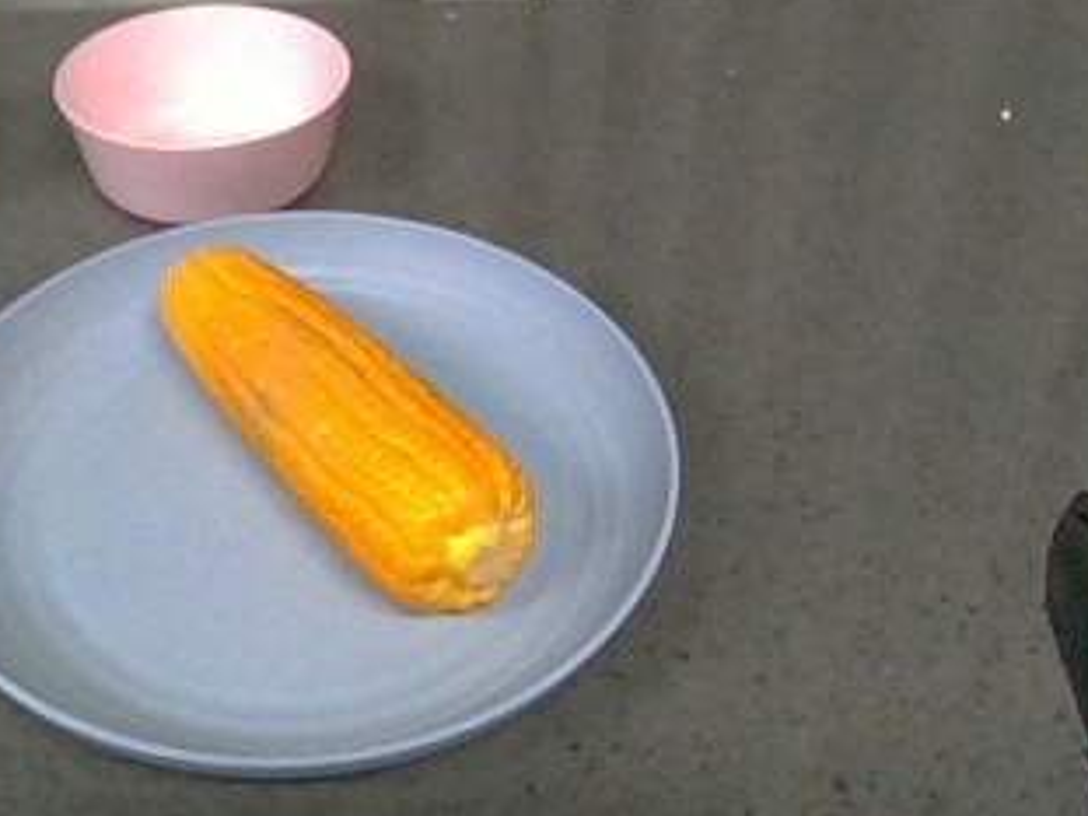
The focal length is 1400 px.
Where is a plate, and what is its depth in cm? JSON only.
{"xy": [117, 562], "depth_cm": 39.9}
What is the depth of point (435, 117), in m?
0.628
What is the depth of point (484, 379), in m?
0.460
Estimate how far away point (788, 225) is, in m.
0.553
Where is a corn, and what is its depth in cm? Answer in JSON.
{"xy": [379, 457], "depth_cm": 37.6}
